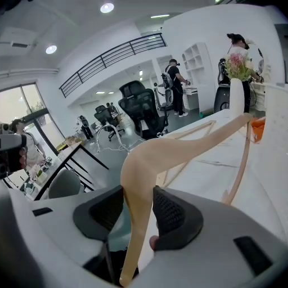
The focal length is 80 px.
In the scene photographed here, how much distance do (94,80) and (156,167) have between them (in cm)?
507.5

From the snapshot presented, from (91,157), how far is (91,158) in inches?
0.96

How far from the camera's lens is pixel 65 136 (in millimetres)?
3512

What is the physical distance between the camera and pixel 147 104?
40.47 inches

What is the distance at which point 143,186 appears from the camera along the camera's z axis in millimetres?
106

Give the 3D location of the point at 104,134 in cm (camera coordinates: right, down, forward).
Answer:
(-175.9, -42.4, 359.2)

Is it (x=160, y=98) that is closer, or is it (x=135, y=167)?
(x=135, y=167)

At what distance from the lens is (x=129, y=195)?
4.01 inches

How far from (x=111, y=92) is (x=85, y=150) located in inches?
172.85

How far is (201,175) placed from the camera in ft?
0.679

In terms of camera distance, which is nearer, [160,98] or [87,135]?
[160,98]

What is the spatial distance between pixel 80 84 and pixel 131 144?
4481 millimetres

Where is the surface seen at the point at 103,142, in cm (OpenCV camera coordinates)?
(-145.8, -7.4, 289.1)

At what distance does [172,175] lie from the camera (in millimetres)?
241

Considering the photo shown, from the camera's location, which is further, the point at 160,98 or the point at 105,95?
the point at 105,95

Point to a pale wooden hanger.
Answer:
(183, 144)

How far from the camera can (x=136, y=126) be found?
4.389 feet

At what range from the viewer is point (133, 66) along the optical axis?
3.105 metres
